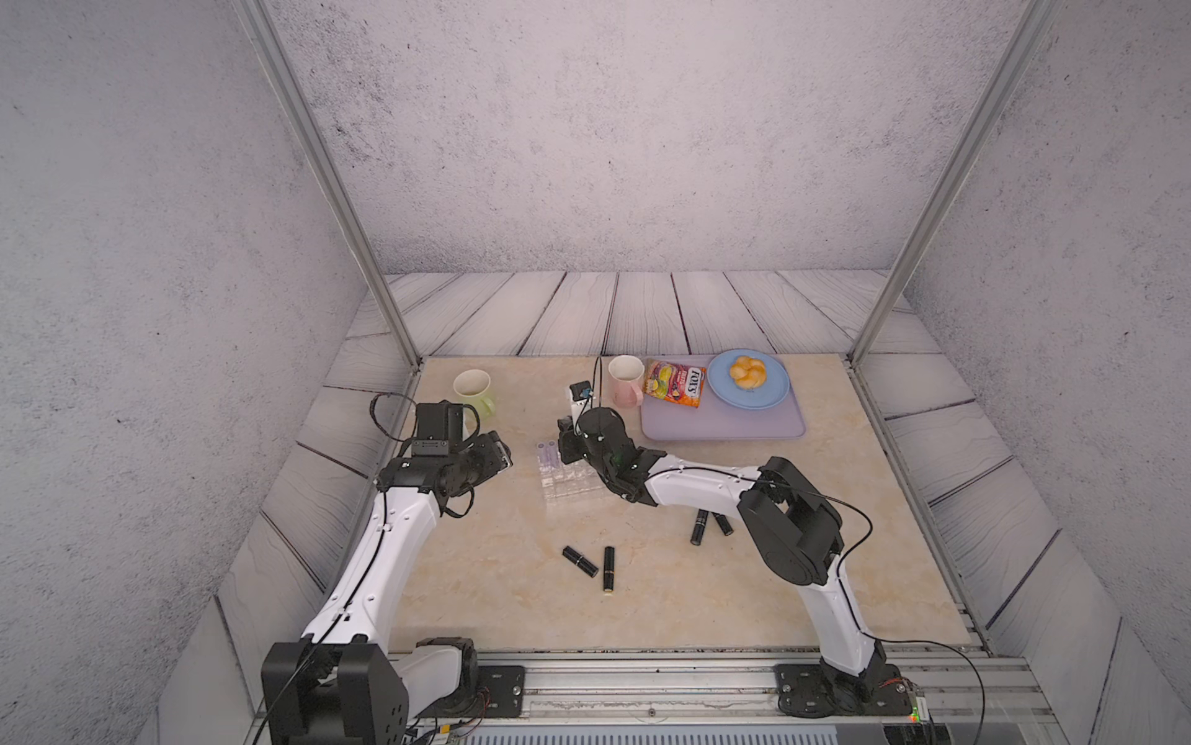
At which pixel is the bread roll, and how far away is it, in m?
(747, 373), 1.143 m
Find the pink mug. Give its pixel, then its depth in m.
(624, 372), 1.079 m
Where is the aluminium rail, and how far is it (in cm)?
(563, 690), 75.8 cm
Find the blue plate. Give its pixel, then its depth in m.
(773, 390), 1.151 m
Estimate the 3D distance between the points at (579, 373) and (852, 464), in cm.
67.1
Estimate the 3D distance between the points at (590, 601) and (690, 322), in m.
0.695
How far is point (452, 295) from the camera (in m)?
1.127
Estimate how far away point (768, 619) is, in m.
0.824
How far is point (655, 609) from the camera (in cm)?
83.7
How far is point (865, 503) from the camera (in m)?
0.976
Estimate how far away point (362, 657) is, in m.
0.393
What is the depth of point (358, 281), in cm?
103.4
